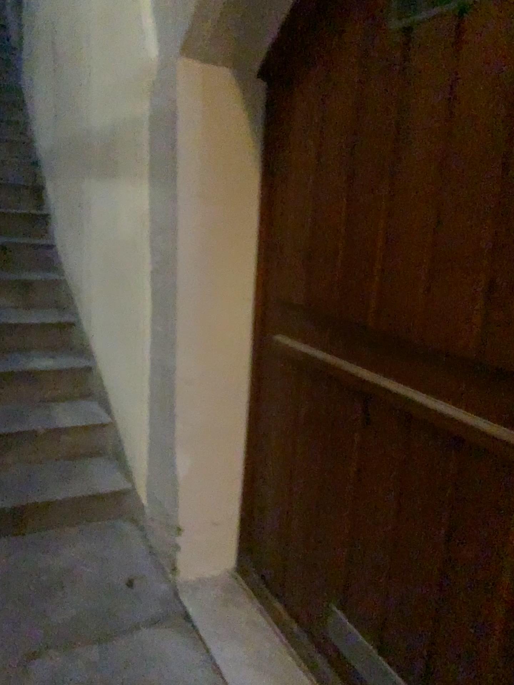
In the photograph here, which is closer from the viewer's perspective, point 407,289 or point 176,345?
point 407,289

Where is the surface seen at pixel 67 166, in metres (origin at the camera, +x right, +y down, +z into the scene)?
(-1.03, -0.92, 3.12)

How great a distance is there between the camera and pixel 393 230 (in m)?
1.25

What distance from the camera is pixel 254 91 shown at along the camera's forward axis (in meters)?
1.72

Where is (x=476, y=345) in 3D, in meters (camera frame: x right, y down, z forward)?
(0.41, 0.02, 1.07)

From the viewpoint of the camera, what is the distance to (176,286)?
5.82ft

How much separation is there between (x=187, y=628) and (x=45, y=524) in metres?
0.80

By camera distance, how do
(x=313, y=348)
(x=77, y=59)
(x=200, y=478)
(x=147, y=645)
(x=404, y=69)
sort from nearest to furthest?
1. (x=404, y=69)
2. (x=313, y=348)
3. (x=147, y=645)
4. (x=200, y=478)
5. (x=77, y=59)

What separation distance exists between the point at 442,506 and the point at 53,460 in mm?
1850

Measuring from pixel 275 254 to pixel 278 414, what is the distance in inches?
19.2

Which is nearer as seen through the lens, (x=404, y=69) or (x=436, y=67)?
(x=436, y=67)

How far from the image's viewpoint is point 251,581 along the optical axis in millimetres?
1933

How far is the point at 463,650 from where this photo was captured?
1.12 m

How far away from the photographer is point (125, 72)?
206 centimetres

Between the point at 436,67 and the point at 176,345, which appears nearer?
the point at 436,67

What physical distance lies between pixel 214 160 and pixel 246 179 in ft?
0.39

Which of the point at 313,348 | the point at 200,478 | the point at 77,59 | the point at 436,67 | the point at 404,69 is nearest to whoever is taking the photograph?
the point at 436,67

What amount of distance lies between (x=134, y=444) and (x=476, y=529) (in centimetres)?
155

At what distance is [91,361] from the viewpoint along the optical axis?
2.83 meters

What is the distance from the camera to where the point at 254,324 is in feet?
6.07

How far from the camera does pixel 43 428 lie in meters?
2.58

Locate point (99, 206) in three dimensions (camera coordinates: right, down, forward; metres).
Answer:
(-0.69, -0.57, 2.51)

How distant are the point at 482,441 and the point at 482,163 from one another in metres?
0.51
